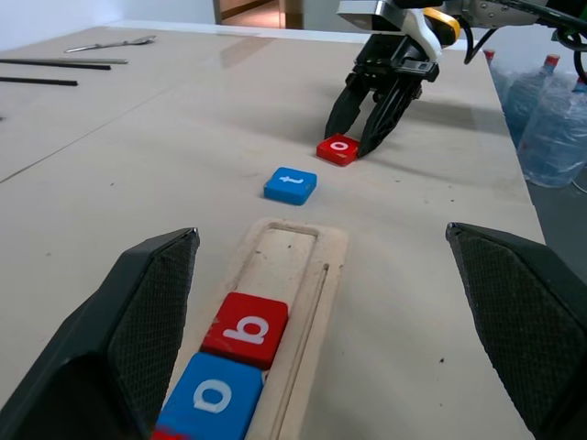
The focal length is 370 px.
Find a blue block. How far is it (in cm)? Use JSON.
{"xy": [211, 405], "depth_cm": 13.3}
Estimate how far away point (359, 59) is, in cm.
32.2
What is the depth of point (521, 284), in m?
0.07
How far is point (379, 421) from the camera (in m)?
0.14
